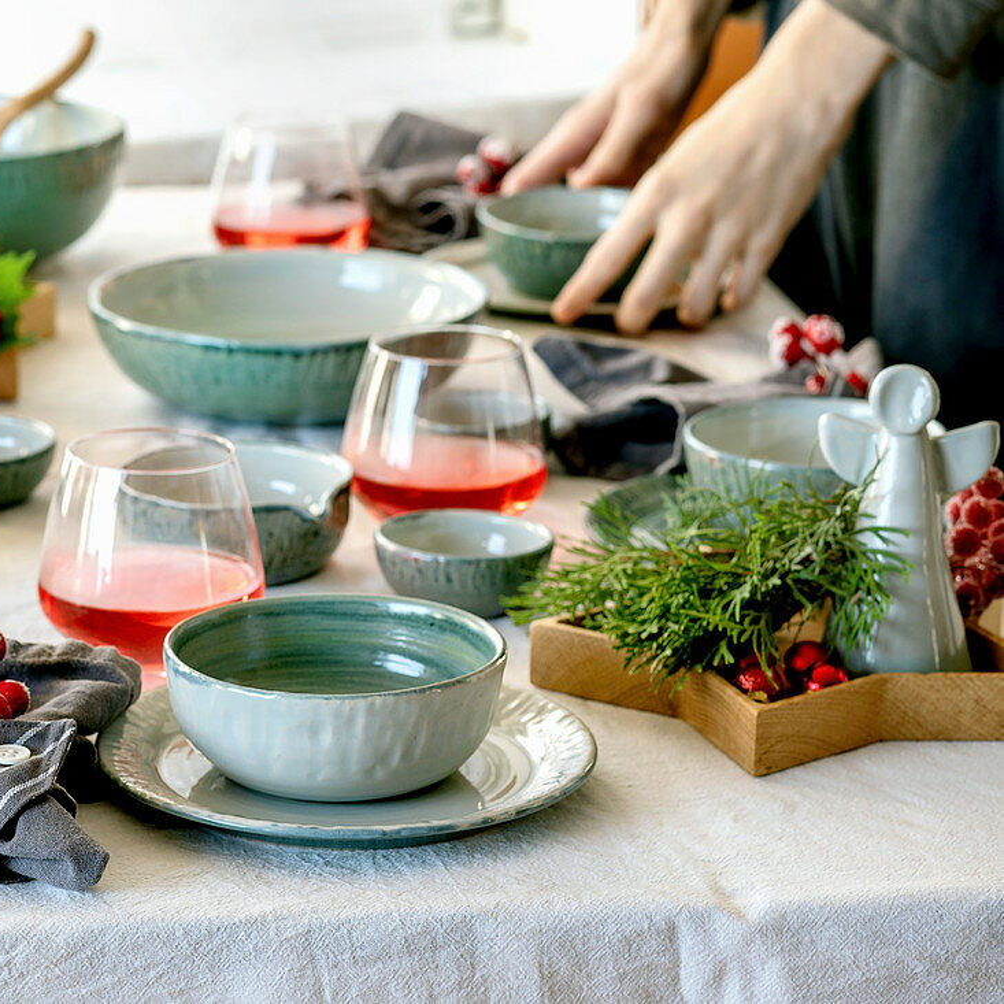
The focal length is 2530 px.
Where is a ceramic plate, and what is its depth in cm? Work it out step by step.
Location: (429, 814)
Opposite edges: (117, 782), (586, 774)
Apparent size = sqrt((586 - 117)^2 + (782 - 774)^2) = 469 px
True size: about 20.6 cm
Depth = focal length * true size / apparent size = 2530 * 20.6 / 469 = 111.1 cm
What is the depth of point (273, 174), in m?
1.871
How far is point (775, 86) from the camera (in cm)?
176.2
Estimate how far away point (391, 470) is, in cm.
138.3
